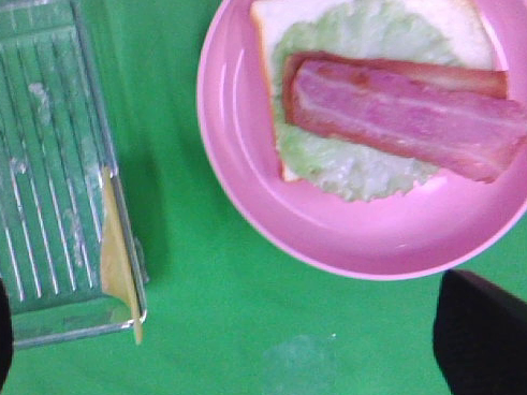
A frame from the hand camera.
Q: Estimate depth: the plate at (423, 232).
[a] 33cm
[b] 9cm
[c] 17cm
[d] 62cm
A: [a] 33cm
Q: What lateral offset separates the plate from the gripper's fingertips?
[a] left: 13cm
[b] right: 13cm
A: [b] right: 13cm
